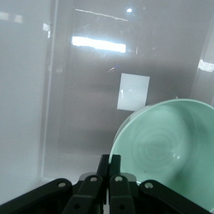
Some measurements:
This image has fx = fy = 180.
If you stretched a string from the white label at (132, 92) straight to the bowl at (181, 150), how long would it be in cm? -> 9.4 cm.
2 cm: is the white label at (132, 92) wider than that? True or false? -> True.
distance camera the white label at (132, 92)
Report lengths in cm. -> 22.9 cm.
what is distance of the bowl at (181, 150) to the camera
Report lengths in cm. -> 22.3 cm.
